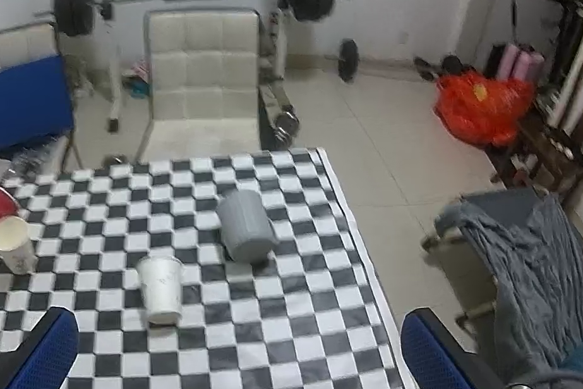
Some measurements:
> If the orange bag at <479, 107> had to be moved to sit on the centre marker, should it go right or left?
left
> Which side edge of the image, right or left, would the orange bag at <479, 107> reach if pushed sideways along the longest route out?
left
